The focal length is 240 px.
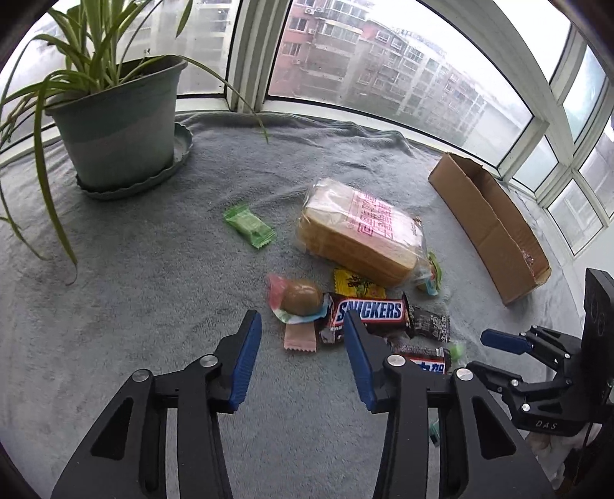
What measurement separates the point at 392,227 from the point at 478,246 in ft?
0.657

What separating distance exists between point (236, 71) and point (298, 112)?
4.97 inches

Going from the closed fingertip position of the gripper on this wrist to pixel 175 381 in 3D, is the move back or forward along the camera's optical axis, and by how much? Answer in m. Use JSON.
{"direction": "back", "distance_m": 0.064}

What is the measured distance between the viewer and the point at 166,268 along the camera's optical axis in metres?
0.155

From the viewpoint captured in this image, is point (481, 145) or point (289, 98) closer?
point (289, 98)

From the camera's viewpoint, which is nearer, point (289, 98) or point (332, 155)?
point (332, 155)

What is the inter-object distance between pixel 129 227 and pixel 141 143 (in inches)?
2.93

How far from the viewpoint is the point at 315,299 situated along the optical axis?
15.5 cm

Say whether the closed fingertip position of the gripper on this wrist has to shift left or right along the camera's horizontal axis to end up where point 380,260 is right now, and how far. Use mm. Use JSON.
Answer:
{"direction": "right", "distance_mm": 59}

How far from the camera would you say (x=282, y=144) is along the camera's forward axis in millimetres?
284

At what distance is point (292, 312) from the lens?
153 mm

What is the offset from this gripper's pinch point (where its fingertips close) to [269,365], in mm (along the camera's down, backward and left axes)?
(36, -7, 21)

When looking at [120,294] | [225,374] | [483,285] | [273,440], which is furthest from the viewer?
[483,285]

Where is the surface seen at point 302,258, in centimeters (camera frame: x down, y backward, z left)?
(0.3, -19.2, 0.0)

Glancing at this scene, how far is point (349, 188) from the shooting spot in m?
0.212

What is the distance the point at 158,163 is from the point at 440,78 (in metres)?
0.531

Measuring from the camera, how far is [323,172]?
0.270 m

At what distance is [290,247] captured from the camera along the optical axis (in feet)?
0.639

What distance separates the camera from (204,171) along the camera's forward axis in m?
0.221

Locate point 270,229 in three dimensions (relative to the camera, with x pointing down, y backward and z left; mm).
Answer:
(-22, -198, 27)

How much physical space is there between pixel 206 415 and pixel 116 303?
0.430 ft

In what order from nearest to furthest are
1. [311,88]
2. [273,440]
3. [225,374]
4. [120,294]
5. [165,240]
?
[225,374], [273,440], [120,294], [165,240], [311,88]

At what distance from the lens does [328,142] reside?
12.62 inches

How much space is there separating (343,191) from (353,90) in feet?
0.939

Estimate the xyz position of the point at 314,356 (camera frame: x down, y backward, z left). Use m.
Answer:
(0.068, -0.149, -0.008)

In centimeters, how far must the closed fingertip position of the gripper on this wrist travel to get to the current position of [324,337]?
3.4

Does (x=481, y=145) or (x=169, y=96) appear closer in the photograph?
(x=169, y=96)
